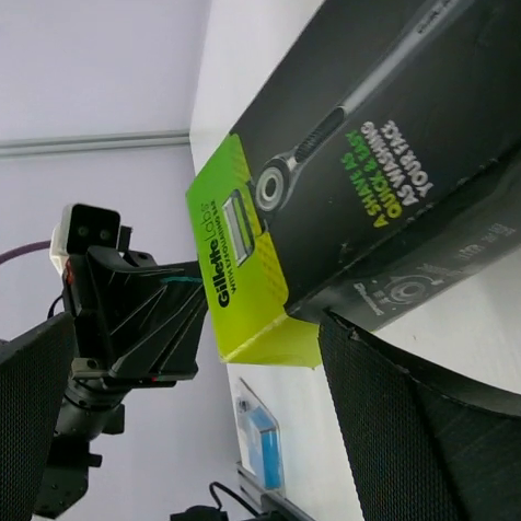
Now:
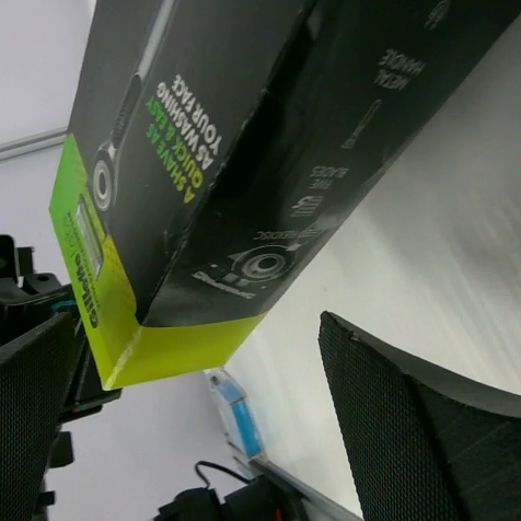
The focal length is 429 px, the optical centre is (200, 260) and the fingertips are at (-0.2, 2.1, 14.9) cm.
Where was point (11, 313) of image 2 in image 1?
[114, 279]
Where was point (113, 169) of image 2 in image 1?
[289, 178]
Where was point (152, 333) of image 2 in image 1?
[292, 323]
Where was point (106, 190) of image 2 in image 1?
[275, 194]
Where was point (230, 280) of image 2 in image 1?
[377, 296]
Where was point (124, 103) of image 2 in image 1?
[318, 127]
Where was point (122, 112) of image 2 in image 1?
[313, 134]
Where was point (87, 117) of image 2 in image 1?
[261, 127]
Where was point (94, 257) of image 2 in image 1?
[240, 247]
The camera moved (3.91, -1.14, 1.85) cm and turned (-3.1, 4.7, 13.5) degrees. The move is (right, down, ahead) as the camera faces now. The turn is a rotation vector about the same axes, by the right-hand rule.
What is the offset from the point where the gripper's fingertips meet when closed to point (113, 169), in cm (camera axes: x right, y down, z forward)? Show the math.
Same point in image 1: (289, 178)
Lens distortion: small
With the camera's turn undone = (289, 178) rotated by (3.1, -4.7, -13.5) degrees = (230, 140)
Disparity in x = 230 - 113 = 117 px
Pixels from centre = 230 - 200 = 30 px
Depth = (focal length · move right - pixels from centre · move ahead) / disparity = (429 · 3.91 - 30 · 1.85) / 117 = (1677.39 - 55.5) / 117 = 1621.89 / 117 = 13.9 cm
Right of the camera = (x - centre x) · depth / focal length = (113 - 200) · 13.9 / 429 = -2.8 cm
Down from the camera = (y - centre y) · depth / focal length = (169 - 260) · 13.9 / 429 = -2.9 cm
From the fingertips = (right, down, depth) - fingertips = (-2.8, -2.9, 13.9) - (-0.2, 2.1, 14.9) = (-2.6, -5.0, -1.0) cm
Between the fingers? no
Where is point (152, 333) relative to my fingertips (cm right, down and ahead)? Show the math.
Same point in image 1: (292, 323)
Lens distortion: small
With the camera's turn undone = (292, 323) rotated by (3.1, -4.7, -13.5) degrees = (265, 280)
Disparity in x = 265 - 152 = 113 px
Pixels from centre = 265 - 200 = 65 px
Depth = (focal length · move right - pixels from centre · move ahead) / disparity = (429 · 3.91 - 65 · 1.85) / 113 = (1677.39 - 120.25) / 113 = 1557.14 / 113 = 13.8 cm
Right of the camera = (x - centre x) · depth / focal length = (152 - 200) · 13.8 / 429 = -1.5 cm
Down from the camera = (y - centre y) · depth / focal length = (333 - 260) · 13.8 / 429 = 2.3 cm
From the fingertips = (right, down, depth) - fingertips = (-1.5, 2.3, 13.8) - (-0.2, 2.1, 14.9) = (-1.3, 0.2, -1.1) cm
Between the fingers? yes
